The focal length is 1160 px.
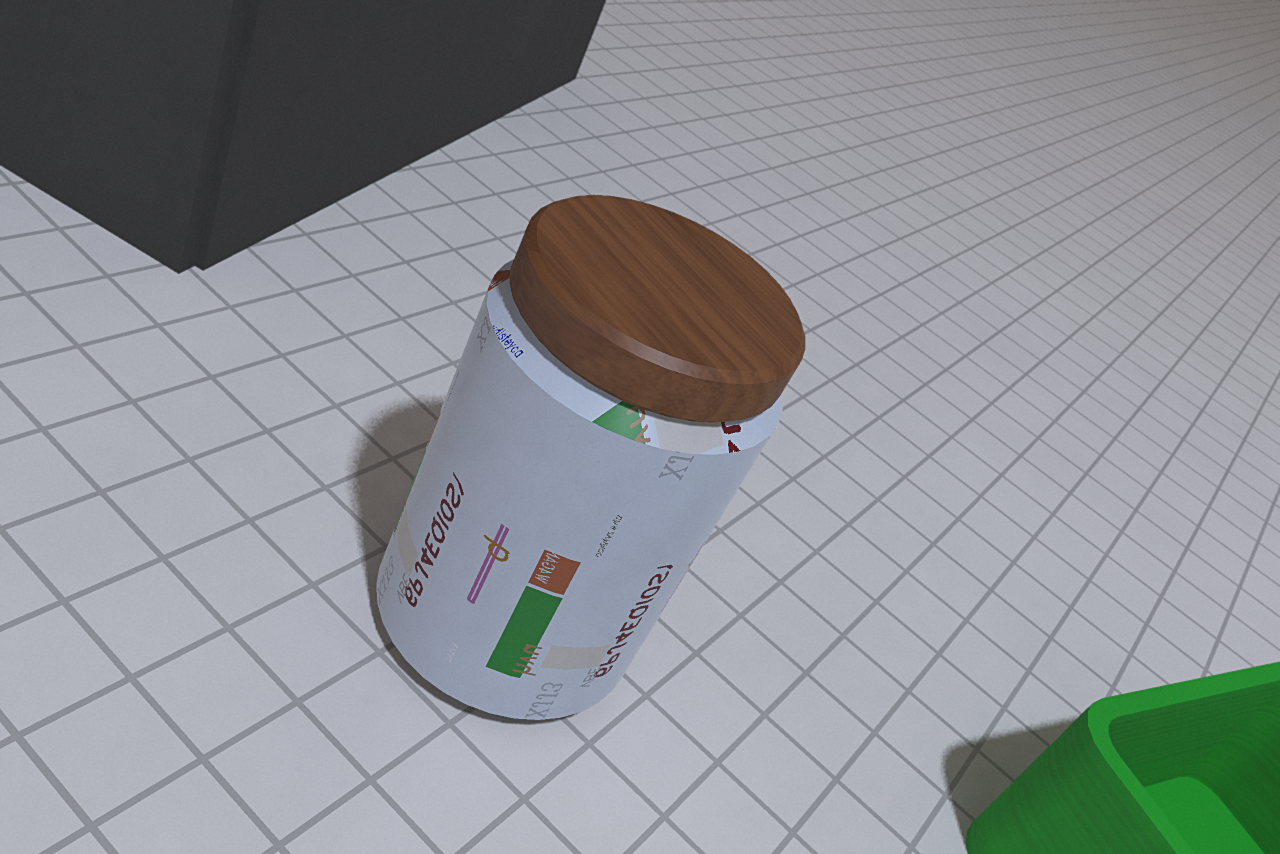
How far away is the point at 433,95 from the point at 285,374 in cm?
17.9

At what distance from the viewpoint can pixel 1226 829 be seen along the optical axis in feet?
1.286

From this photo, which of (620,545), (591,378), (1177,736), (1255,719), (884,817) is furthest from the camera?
(1255,719)

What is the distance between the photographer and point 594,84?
0.685 meters

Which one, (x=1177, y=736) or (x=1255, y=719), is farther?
(x=1255, y=719)

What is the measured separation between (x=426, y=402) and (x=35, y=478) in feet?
0.419

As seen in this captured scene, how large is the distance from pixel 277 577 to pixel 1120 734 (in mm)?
243

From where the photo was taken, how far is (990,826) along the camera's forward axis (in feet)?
1.099

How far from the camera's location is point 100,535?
0.304 metres

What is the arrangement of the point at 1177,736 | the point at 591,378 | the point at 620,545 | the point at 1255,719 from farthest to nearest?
the point at 1255,719 → the point at 1177,736 → the point at 620,545 → the point at 591,378

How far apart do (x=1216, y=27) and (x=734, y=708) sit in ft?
7.223

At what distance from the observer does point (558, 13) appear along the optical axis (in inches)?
23.29

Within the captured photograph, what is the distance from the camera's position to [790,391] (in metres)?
0.504

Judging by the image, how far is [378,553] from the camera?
1.109ft

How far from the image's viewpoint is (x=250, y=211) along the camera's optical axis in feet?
1.354

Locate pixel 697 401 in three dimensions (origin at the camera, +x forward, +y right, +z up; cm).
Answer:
(24.7, 1.2, 0.5)

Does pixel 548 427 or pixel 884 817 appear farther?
pixel 884 817

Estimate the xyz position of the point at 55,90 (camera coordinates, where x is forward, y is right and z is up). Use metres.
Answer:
(0.381, -0.193, 0.111)

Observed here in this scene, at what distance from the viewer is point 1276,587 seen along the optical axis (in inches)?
21.51

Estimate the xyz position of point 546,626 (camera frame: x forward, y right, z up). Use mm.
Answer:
(283, -23, -49)

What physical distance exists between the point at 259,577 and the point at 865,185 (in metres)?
0.529

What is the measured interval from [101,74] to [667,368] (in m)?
0.244
